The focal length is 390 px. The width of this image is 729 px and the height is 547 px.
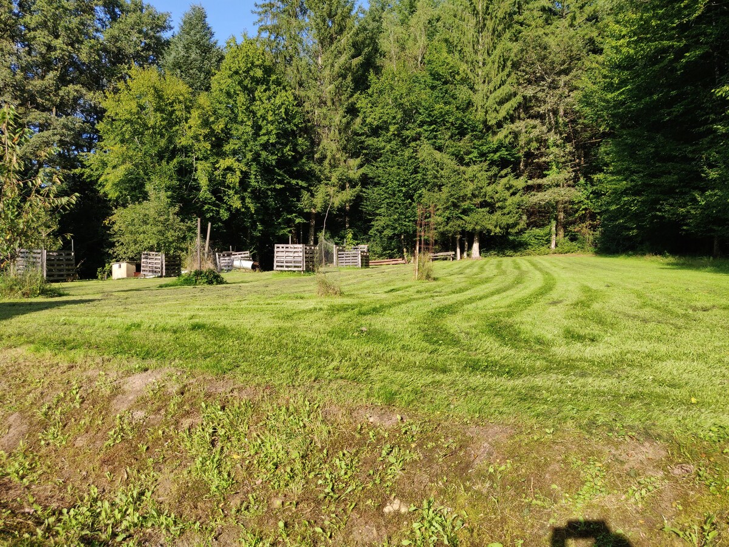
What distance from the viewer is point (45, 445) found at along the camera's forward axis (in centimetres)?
328

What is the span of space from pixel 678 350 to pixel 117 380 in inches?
229

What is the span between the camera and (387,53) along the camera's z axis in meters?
35.9

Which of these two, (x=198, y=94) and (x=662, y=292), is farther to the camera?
(x=198, y=94)

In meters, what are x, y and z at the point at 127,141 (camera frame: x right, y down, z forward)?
(-16.23, -9.00, 26.91)

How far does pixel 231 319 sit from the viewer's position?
582 cm

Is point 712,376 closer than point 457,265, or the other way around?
point 712,376

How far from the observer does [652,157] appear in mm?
18281

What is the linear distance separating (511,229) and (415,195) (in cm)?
761

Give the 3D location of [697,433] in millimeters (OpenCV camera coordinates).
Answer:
(2275, 1091, 2689)

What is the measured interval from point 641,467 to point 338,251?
2663 cm

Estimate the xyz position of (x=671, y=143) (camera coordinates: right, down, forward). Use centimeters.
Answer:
(1334, -563, 1708)

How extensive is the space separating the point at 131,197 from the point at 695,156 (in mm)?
32001

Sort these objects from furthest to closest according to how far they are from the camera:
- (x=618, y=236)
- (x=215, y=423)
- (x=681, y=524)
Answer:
1. (x=618, y=236)
2. (x=215, y=423)
3. (x=681, y=524)

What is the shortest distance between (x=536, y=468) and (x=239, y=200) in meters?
27.5

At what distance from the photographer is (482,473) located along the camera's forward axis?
2.57m

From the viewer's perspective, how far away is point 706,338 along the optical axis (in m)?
4.66

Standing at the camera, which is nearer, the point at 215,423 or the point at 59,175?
the point at 215,423

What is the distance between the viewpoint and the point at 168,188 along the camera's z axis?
88.1 feet

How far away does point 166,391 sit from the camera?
142 inches

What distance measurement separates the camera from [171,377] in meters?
3.81

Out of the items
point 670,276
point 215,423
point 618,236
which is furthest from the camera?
point 618,236

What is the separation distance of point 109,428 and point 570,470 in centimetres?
358
